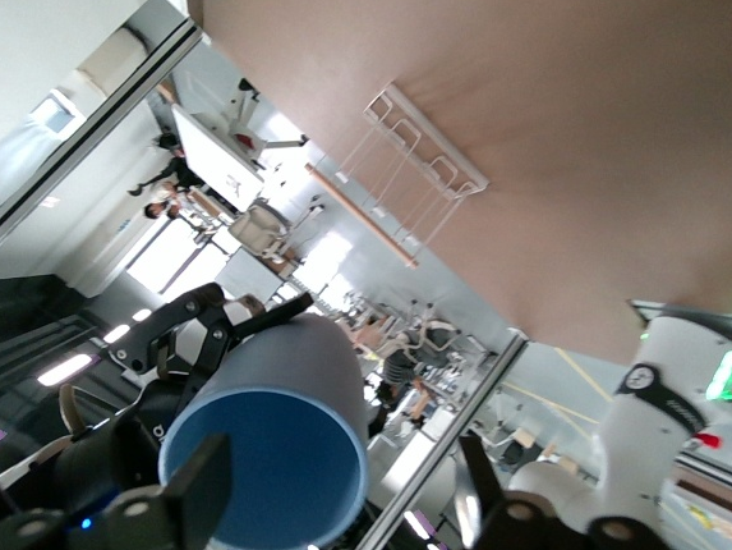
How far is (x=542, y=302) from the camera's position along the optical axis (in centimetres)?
107.5

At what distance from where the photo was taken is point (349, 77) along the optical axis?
809 mm

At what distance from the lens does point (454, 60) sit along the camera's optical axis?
60.2 centimetres

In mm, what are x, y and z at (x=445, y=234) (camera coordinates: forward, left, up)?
(1131, -182, 92)

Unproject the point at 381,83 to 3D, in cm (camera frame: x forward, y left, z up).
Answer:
(76.3, -2.4, 29.6)

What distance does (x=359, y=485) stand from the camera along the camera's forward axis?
217mm

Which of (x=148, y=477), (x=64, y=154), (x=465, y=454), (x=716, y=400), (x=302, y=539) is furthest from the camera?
(x=64, y=154)

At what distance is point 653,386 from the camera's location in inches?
25.75

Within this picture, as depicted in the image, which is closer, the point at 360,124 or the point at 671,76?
the point at 671,76

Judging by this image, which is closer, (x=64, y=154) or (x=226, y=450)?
(x=226, y=450)

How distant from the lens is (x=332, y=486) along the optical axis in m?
0.232

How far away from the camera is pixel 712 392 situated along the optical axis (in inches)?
25.45

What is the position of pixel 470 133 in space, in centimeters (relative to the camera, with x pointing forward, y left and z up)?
(71.6, -15.3, 20.6)

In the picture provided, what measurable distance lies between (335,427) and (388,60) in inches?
23.02

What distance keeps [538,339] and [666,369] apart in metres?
0.663

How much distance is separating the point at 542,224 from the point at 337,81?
422 mm

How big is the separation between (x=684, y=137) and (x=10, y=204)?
115.6 centimetres

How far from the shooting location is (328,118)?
3.317 ft

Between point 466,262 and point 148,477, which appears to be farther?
point 466,262

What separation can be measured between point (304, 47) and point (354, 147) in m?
0.258

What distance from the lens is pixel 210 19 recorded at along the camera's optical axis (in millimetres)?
995

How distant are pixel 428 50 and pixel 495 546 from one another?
0.623m

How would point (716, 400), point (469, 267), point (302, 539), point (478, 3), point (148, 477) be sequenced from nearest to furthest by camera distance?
point (302, 539)
point (148, 477)
point (478, 3)
point (716, 400)
point (469, 267)
